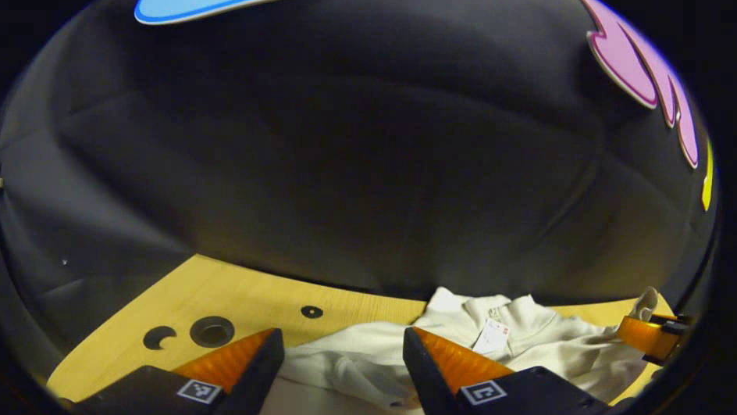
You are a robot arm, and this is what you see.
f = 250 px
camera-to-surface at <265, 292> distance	28 centimeters
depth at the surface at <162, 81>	13 centimeters
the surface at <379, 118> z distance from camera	15 centimeters
